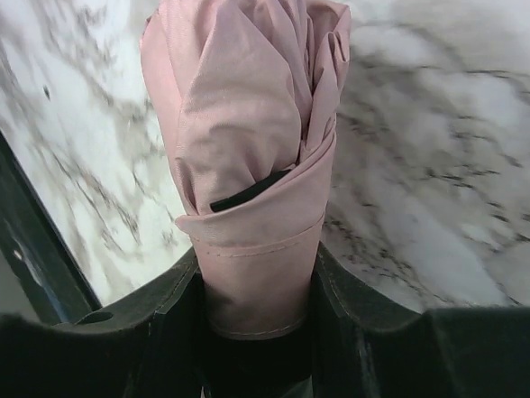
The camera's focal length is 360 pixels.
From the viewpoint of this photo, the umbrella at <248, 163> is 3.5 inches away.
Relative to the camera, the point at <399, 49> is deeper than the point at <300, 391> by 1.0 inches.
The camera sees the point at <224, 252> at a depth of 3.8 inches.
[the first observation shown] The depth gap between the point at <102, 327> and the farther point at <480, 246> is 3.2 inches.
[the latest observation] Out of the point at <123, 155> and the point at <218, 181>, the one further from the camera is the point at <123, 155>.
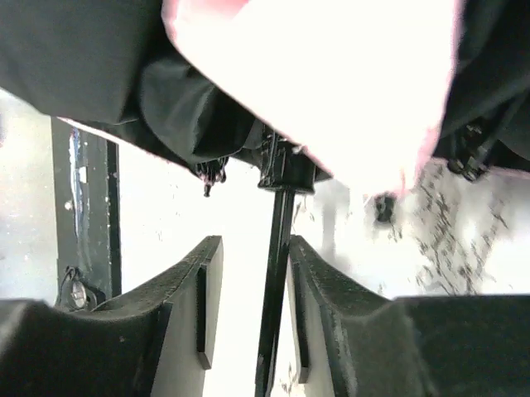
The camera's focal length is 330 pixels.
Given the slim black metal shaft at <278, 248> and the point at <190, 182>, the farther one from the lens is the point at <190, 182>.
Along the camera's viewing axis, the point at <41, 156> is 15.9 inches out.
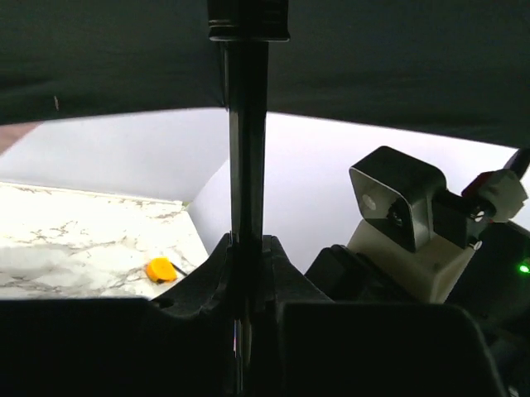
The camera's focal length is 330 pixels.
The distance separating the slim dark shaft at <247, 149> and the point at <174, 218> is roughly 32.0 inches.
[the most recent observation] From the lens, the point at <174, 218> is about 34.3 inches away.
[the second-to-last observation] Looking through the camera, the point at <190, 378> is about 3.5 inches away.
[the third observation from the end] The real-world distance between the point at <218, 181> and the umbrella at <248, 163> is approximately 0.3 inches.
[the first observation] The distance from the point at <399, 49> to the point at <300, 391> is 5.4 inches.
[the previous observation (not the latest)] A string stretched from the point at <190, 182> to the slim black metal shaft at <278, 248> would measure 4.9 inches.
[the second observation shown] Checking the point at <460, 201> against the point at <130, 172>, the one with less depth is the point at <460, 201>.
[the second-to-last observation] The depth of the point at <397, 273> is 5.8 inches.
